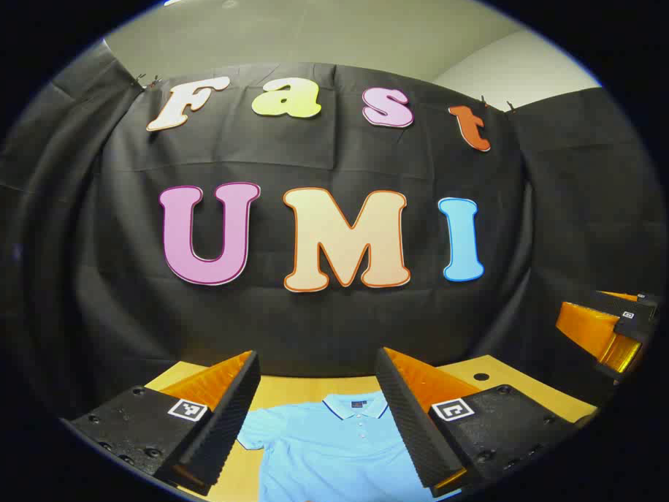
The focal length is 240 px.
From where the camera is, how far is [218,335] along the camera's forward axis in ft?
1.795

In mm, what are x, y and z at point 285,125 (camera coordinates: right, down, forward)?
(-144, -444, 617)

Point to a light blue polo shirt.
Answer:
(329, 446)

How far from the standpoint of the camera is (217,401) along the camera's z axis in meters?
0.071

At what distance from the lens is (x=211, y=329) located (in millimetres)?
545

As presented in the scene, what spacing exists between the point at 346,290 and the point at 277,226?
255 mm

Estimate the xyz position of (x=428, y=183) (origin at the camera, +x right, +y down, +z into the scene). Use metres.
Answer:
(0.284, -0.228, 0.636)

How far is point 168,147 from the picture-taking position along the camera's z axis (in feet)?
1.824

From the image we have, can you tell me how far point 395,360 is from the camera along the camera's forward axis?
0.122 m

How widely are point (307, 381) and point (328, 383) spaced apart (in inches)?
2.27

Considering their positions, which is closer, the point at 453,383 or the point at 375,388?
the point at 453,383

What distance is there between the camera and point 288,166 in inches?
23.71

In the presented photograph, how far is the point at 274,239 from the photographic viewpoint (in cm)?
57.4

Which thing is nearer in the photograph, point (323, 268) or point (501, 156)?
point (323, 268)

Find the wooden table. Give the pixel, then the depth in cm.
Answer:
(496, 378), 45.8 cm

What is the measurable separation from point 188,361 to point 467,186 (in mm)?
1090

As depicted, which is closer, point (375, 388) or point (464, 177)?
point (375, 388)

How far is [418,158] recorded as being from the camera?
64.6 centimetres

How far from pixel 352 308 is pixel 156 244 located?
23.16 inches
